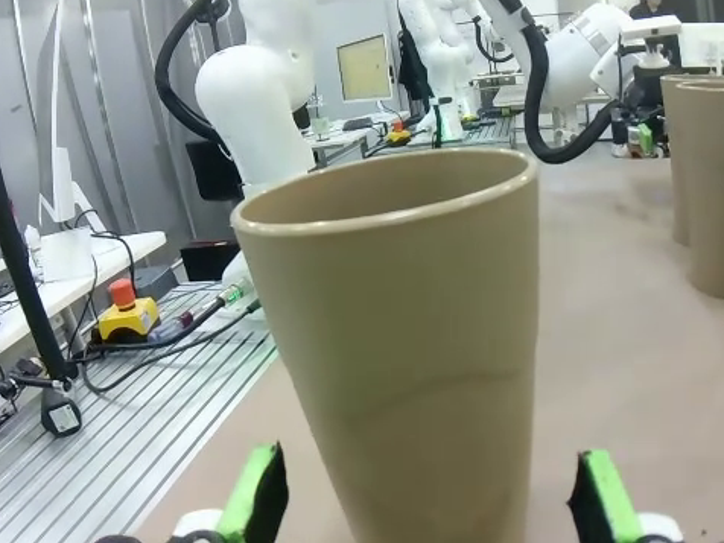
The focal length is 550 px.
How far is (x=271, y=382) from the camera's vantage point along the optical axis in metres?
0.39

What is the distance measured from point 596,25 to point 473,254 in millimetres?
651

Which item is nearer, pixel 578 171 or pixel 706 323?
pixel 706 323

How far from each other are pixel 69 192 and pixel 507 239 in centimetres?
91.6

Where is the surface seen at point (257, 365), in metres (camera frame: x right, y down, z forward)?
(-0.141, 0.126, 0.717)

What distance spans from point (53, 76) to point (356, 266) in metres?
0.87

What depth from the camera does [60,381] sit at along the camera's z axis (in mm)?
517

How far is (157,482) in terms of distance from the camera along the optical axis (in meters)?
0.51

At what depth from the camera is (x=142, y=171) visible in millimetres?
4057

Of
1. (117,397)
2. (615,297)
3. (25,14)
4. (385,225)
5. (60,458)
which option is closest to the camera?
(385,225)

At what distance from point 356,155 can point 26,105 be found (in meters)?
2.34

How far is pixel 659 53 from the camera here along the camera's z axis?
0.54m

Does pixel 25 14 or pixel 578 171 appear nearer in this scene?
pixel 578 171

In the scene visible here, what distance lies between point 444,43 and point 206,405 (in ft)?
7.29

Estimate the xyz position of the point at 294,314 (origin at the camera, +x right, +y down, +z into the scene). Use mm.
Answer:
(-17, 11, 139)

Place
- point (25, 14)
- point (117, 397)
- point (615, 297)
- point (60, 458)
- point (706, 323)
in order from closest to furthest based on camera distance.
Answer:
point (706, 323) < point (615, 297) < point (60, 458) < point (117, 397) < point (25, 14)

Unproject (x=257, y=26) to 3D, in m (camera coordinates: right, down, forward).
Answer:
(-0.143, -0.330, 0.678)

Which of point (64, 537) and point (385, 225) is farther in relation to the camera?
point (64, 537)

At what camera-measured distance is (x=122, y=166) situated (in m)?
3.85

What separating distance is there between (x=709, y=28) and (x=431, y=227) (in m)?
5.77

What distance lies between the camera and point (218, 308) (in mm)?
777

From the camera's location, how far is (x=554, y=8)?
16.997 ft

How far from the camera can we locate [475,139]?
7.655 feet
